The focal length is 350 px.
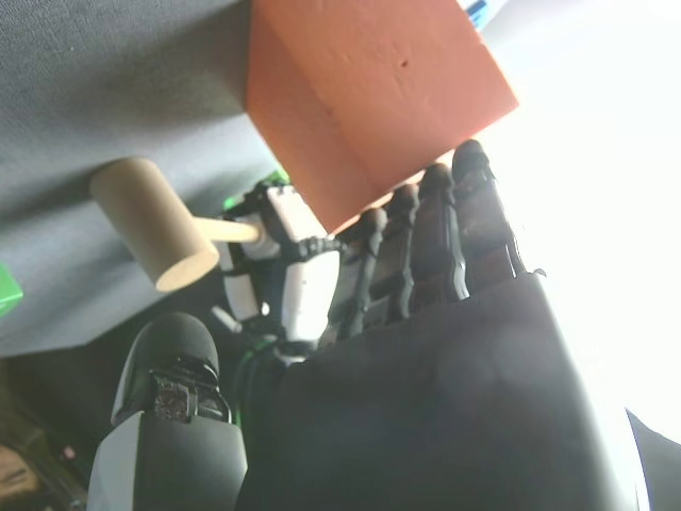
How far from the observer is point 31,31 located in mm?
110

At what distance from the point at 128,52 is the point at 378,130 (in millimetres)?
109

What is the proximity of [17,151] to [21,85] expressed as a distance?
41 mm

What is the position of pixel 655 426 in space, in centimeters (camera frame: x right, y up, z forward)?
(69.0, -36.6, 81.3)

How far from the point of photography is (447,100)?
17.7 cm

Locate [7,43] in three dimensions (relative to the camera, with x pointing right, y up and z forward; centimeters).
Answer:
(-11.5, 7.4, 10.8)

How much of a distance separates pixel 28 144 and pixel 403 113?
170 mm

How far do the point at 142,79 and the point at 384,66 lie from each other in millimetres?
113

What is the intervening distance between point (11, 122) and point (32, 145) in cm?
1.9

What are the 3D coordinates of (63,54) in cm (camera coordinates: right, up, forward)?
(-11.0, 8.0, 12.4)

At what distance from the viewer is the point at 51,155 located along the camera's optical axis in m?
0.17

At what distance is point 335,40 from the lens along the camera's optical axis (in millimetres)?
160

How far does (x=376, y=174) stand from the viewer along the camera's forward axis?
0.543ft

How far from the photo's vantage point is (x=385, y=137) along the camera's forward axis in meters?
0.17

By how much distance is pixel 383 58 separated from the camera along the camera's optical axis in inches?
6.51

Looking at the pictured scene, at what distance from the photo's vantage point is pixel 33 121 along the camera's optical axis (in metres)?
0.14

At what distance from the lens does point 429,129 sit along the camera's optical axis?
0.570 ft
